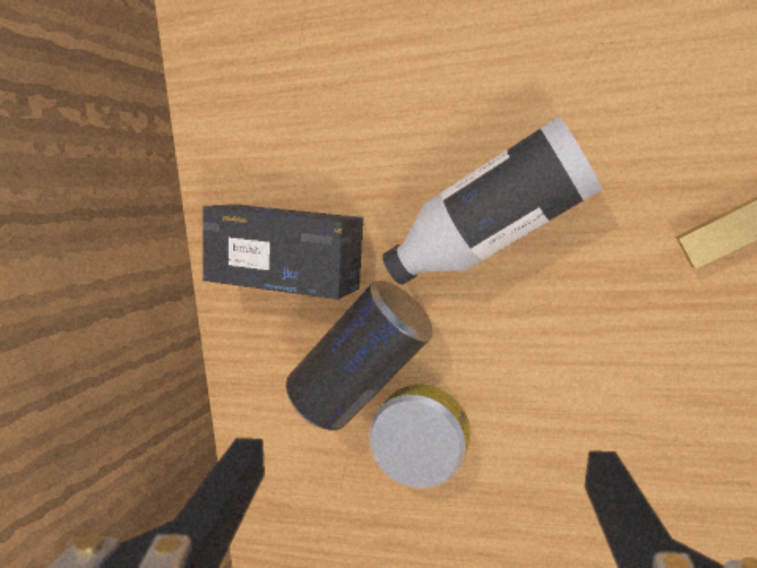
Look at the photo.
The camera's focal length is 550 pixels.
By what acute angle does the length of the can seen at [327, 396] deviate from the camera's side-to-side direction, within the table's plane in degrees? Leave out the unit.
48
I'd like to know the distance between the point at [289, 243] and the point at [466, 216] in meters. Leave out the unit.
0.15
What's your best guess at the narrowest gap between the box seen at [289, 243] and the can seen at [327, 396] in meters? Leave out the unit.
0.01
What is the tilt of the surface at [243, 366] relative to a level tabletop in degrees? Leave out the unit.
0
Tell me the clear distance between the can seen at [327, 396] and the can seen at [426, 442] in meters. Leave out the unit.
0.01
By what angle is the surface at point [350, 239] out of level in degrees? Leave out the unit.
90
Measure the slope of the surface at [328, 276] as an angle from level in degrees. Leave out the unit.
0
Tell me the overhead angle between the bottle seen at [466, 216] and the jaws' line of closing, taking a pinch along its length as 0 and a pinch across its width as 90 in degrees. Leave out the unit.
34
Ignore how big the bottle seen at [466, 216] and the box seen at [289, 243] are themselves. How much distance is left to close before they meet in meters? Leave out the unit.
0.03
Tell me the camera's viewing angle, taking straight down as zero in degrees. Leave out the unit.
22
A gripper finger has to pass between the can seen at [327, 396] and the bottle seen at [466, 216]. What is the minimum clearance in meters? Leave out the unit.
0.01
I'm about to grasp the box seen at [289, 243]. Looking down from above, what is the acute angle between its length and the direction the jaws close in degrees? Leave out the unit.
3
